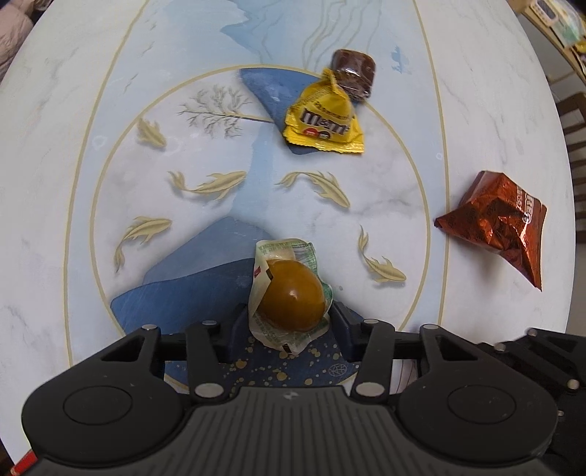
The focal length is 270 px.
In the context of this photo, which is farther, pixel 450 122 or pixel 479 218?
pixel 450 122

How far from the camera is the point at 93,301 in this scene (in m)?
0.15

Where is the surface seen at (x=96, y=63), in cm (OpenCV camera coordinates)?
(-16.9, -15.8, 15.3)

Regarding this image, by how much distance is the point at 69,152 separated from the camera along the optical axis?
0.15 meters

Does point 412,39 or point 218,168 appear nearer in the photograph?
point 218,168

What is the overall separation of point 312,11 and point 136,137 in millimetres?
192

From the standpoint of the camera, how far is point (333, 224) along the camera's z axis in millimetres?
181

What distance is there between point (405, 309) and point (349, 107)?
14.7 centimetres

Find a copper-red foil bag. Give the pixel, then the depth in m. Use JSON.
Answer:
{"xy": [498, 223], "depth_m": 0.154}

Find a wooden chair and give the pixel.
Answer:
[575, 121]

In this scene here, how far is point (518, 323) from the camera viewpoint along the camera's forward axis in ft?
0.69

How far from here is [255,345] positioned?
0.17 metres

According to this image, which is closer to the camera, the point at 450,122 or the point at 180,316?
the point at 180,316

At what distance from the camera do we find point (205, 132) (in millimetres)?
169

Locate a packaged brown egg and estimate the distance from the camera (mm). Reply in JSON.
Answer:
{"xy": [291, 298], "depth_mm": 135}

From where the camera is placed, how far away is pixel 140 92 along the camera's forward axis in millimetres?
162

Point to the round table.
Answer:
(55, 147)

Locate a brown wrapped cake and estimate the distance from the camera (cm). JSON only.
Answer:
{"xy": [353, 73], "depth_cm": 16.1}

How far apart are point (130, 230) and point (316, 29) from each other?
222 millimetres

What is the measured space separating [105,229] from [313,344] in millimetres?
163

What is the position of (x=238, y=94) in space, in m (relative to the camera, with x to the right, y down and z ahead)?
(-0.037, -0.107, 0.174)

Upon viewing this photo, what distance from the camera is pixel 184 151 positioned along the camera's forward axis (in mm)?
167
